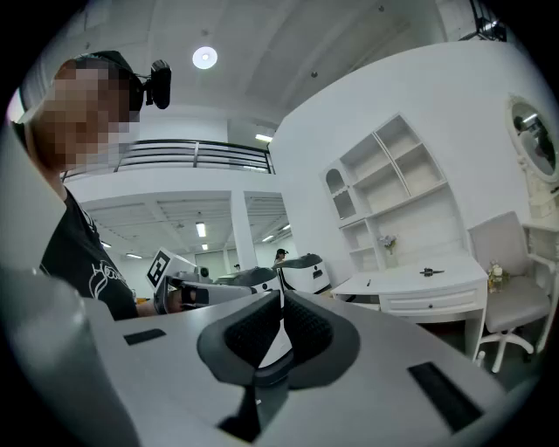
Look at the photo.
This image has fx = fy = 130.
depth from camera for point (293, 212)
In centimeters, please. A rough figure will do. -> Looks like 234 cm.
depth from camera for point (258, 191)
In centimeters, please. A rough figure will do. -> Looks like 240 cm.
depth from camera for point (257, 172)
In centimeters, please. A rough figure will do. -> Looks like 249 cm.
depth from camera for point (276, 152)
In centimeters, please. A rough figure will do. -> Looks like 270 cm.
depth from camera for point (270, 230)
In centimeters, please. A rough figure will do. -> Looks like 520 cm.
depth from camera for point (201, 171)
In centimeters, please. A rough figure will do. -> Looks like 190 cm.
